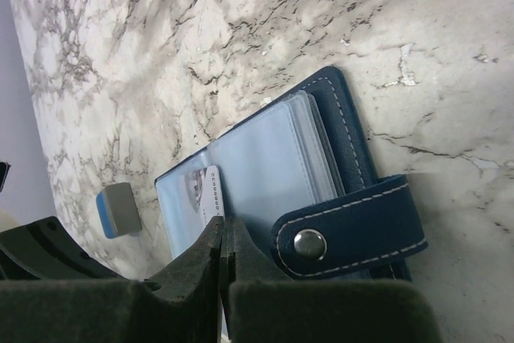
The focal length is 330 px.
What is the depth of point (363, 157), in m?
0.104
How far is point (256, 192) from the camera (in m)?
0.141
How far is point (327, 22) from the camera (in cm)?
11.0
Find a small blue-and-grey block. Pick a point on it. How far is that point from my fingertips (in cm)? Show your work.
Where the fingertips would meet: at (226, 224), depth ≈ 14.9 cm
Small blue-and-grey block: at (115, 199), depth ≈ 27.1 cm
Forward = object depth − fingertip depth = 27.1 − 14.9 = 12.2 cm
Right of the fingertips ≈ -9.8 cm
Down from the fingertips ≈ -0.5 cm
Total distance = √(forward² + right² + down²) = √(12.2² + (-9.8)² + (-0.5)²) = 15.7 cm
